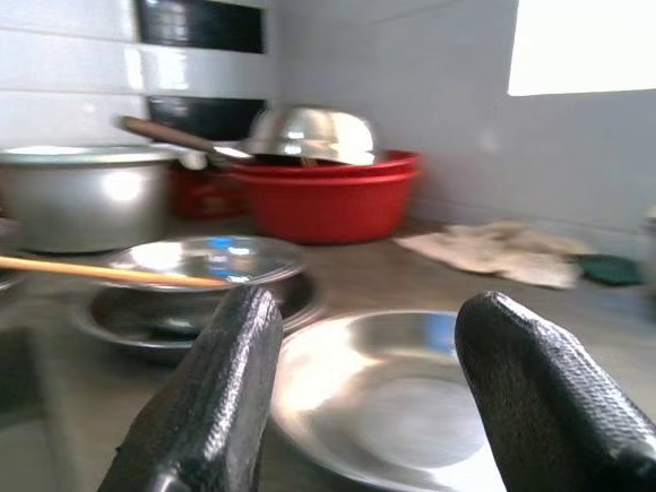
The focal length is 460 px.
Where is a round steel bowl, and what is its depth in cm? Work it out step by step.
Pixel: (233, 259)
Opposite edges: (129, 269), (303, 257)
Size in the image = sqrt((303 - 129)^2 + (269 - 257)^2) = 174 px
True size: about 14.4 cm
Distance = focal length * true size / size in the image = 460 * 14.4 / 174 = 38.1 cm
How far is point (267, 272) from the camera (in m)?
0.384
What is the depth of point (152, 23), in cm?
85.6
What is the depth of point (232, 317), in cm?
7.9
